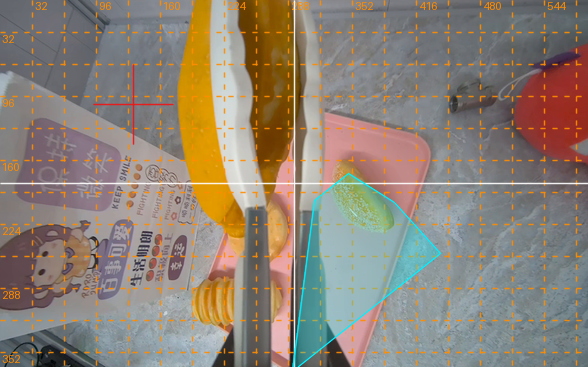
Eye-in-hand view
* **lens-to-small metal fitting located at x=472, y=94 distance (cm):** 34
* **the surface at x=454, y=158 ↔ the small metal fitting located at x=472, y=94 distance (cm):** 8
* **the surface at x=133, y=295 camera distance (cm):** 28
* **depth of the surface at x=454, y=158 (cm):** 35
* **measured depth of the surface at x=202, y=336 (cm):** 36
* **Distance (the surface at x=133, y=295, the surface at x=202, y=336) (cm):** 14
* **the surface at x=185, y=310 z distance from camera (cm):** 37
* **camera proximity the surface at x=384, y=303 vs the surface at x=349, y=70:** surface at x=384, y=303
